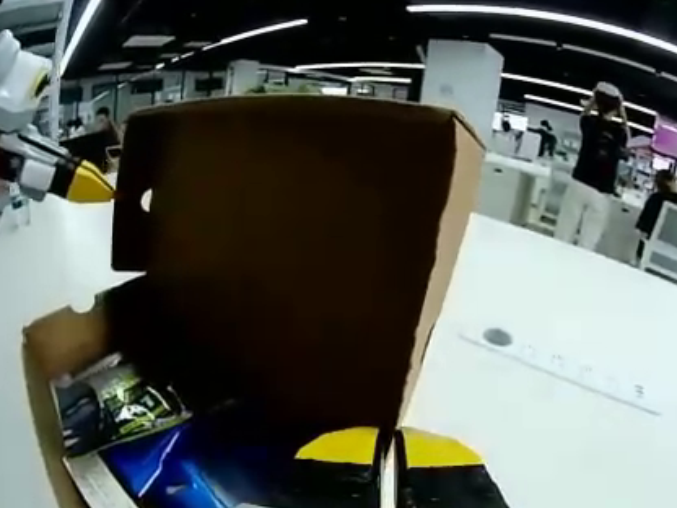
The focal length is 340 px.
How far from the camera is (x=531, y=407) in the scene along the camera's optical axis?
288 mm

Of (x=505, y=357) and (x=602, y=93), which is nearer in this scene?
(x=505, y=357)

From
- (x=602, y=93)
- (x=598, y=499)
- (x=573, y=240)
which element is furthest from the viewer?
(x=573, y=240)

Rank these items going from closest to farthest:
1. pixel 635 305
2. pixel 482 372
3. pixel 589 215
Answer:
1. pixel 482 372
2. pixel 635 305
3. pixel 589 215

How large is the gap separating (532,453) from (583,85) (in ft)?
21.61

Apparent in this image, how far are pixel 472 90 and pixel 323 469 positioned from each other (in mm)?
5705

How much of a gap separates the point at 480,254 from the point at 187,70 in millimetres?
6566

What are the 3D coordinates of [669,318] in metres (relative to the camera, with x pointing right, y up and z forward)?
(0.652, -0.125, 0.438)

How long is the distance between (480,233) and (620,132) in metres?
2.01

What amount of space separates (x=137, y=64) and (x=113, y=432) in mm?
6882

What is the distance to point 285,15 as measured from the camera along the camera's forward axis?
427.7 centimetres

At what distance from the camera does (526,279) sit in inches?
22.58

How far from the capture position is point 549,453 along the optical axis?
0.23 metres

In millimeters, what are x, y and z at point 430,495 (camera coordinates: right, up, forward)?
(19, -55, 62)

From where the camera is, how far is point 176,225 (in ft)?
0.89

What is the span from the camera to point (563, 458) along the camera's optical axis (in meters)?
0.22

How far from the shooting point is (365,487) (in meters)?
0.07

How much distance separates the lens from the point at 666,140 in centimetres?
183.0

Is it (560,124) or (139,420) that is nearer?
(139,420)

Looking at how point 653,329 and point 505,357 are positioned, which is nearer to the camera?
point 505,357

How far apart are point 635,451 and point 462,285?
1.232 ft

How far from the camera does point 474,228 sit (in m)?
0.82

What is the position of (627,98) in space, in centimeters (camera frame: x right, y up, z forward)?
(494.5, 287.5, 400.3)
